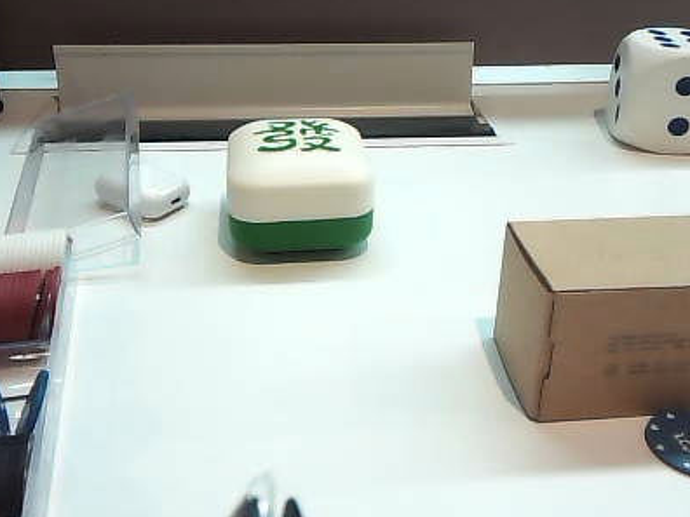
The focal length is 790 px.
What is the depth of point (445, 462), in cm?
32.4
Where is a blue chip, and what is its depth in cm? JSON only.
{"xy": [687, 439], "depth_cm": 33.4}
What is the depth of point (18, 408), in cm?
34.3
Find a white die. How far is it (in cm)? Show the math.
Location: (675, 73)
Edges: (666, 151), (682, 29)
Size in the image = sqrt((682 - 666)**2 + (151 - 29)**2) = 123 px
Physical size ~ 9.9 cm
Distance from the camera = focal length * physical size / size in the image = 790 * 9.9 / 123 = 63.6 cm
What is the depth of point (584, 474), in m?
0.319
